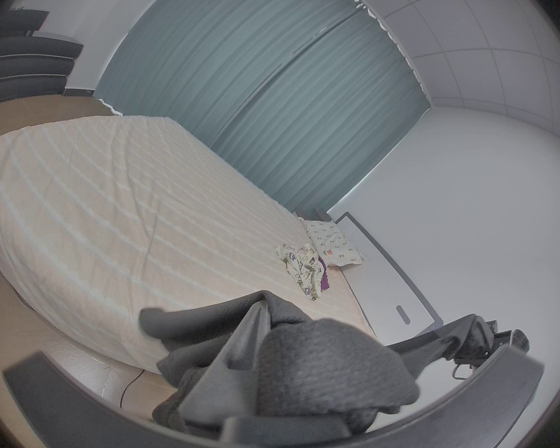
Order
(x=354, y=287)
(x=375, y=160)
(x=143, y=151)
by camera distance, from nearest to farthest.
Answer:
1. (x=143, y=151)
2. (x=354, y=287)
3. (x=375, y=160)

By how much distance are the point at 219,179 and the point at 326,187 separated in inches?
57.99

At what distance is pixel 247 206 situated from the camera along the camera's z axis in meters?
1.049

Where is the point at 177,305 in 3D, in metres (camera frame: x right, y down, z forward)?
(-0.226, 0.186, 0.317)

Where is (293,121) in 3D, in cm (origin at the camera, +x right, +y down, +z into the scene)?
(15.1, -108.5, 161.5)

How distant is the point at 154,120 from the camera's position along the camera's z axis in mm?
857

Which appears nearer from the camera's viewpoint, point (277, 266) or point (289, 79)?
point (277, 266)

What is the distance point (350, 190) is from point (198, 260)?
211.2 cm

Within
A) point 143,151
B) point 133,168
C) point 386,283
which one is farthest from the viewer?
point 386,283

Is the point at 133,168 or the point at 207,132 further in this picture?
the point at 207,132

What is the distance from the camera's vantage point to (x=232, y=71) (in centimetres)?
125.1

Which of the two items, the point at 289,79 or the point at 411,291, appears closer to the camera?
the point at 411,291

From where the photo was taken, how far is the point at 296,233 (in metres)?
1.425

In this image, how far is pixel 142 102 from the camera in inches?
47.54

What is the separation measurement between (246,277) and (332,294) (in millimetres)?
706

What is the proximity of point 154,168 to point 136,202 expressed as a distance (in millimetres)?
250

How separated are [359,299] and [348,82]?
218.5 centimetres

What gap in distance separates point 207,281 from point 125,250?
230 millimetres

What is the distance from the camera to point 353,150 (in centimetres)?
186.9

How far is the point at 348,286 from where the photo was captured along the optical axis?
1.361 m

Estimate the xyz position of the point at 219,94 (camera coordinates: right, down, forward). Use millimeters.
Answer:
(-600, -1301, 1353)

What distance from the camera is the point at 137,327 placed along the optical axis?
0.225 m

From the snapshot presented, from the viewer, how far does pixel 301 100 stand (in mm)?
1503
